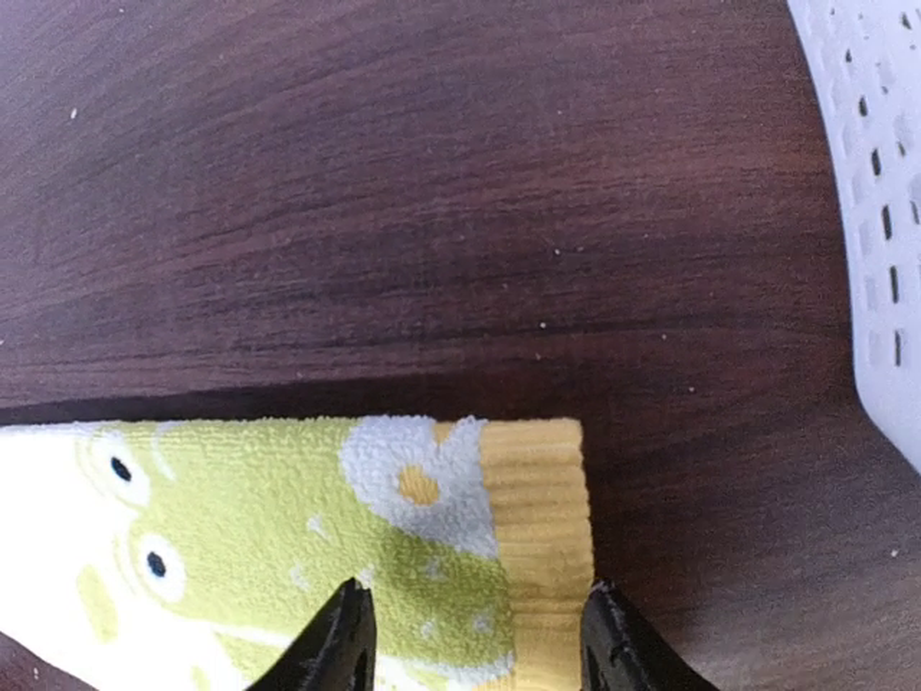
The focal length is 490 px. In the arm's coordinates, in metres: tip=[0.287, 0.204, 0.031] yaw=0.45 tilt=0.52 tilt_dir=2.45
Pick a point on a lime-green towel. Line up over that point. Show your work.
Lime-green towel: at (170, 550)
Spot straight below the gripper: (484, 587)
Gap right in the image ~ -0.099 m
Gap up in the image ~ -0.007 m (as if seen from straight overhead; perspective puts the point's pixel above the landing spot)
Image right, in the arm's axes = (cos(yaw), sin(yaw)) = (cos(0.45), sin(0.45)) = (0.900, 0.435)
Image up, in the arm's axes = (-sin(yaw), cos(yaw)) = (-0.435, 0.900)
Move = gap right * image right + gap up * image up = -0.099 * (0.900, 0.435) + (-0.007) * (-0.435, 0.900) = (-0.086, -0.049) m
Goal = tip + move = (0.287, 0.204) + (-0.086, -0.049) = (0.201, 0.155) m
Length of the move = sqrt((-0.086)**2 + (-0.049)**2) = 0.099 m
Already lined up (within 0.02 m)? 0.099 >= 0.02, so no
